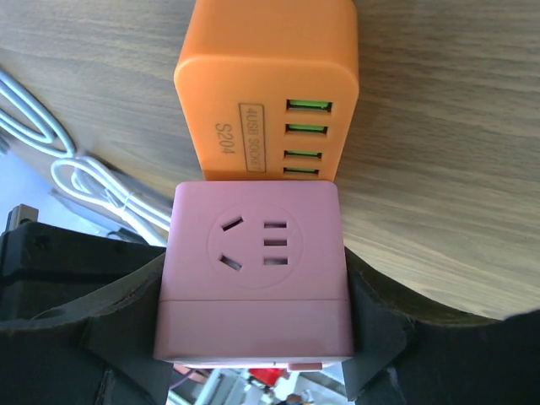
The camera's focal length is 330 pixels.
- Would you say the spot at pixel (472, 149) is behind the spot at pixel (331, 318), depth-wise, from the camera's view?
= Yes
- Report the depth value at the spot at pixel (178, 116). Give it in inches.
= 8
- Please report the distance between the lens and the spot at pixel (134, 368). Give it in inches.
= 3
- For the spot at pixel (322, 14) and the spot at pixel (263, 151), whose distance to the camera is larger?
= spot at pixel (263, 151)
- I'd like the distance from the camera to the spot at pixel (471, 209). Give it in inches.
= 6
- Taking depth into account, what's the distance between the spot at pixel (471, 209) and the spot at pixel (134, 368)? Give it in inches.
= 5
